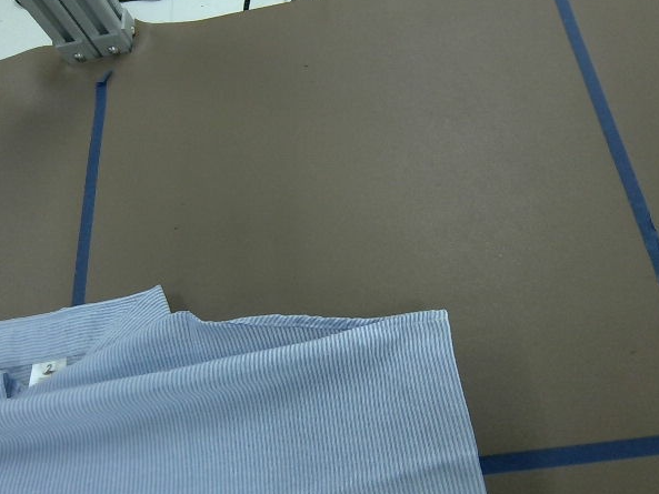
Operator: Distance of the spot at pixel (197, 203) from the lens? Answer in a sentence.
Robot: From where the picture was taken, the spot at pixel (197, 203) is about 395 mm away.
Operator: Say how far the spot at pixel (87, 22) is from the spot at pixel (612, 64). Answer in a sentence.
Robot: Measured in 3D, the distance from the spot at pixel (87, 22) to the spot at pixel (612, 64) is 426 mm.
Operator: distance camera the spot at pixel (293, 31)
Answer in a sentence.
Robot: The spot at pixel (293, 31) has a depth from the camera of 452 mm.
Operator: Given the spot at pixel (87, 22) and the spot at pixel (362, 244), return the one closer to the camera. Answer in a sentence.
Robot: In this photo, of the spot at pixel (87, 22) and the spot at pixel (362, 244), the one closer to the camera is the spot at pixel (362, 244).
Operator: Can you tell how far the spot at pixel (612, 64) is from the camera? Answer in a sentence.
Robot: The depth at the spot at pixel (612, 64) is 386 mm.
